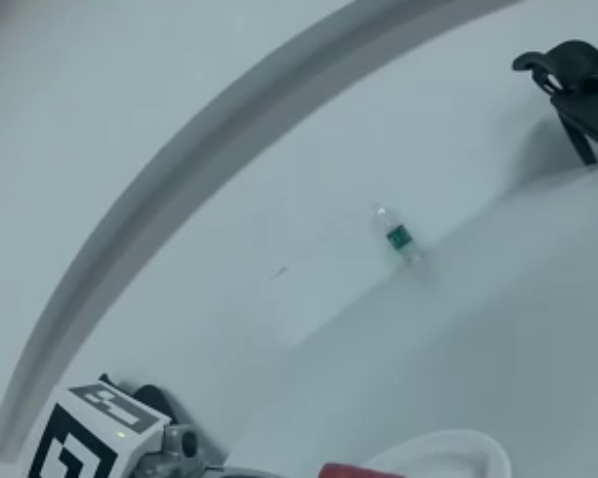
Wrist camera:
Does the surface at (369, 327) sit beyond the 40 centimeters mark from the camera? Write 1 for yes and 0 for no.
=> 1
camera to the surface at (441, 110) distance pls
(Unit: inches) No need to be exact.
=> 37 inches.
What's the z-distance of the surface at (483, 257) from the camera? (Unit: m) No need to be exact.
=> 0.49 meters.
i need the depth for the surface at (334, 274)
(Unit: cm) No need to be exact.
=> 100 centimeters.
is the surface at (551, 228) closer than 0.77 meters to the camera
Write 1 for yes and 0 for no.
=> 1
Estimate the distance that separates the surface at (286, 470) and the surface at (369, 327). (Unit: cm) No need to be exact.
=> 35 centimeters.
